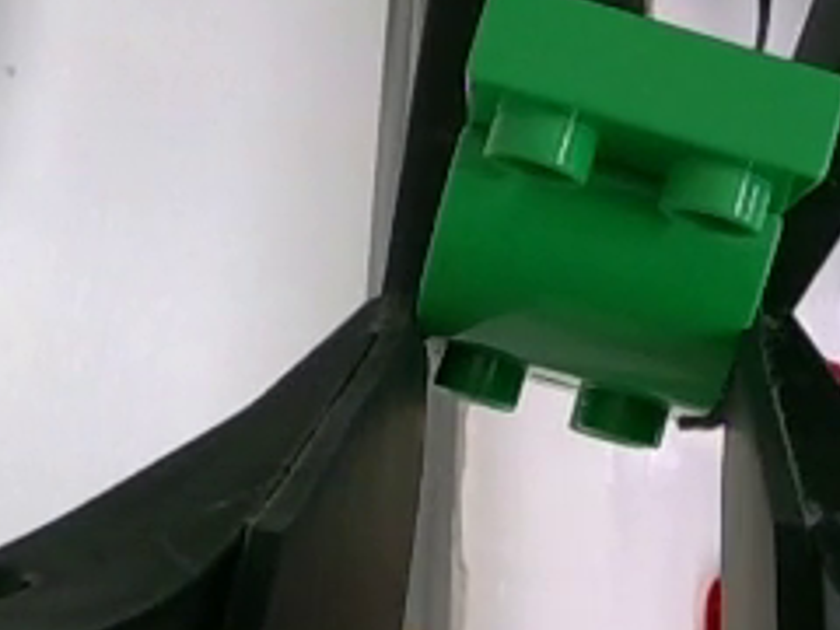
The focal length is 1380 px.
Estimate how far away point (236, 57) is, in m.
0.415
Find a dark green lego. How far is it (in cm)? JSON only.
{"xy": [638, 155], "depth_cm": 12.3}
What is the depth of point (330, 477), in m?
0.100
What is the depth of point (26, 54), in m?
0.350
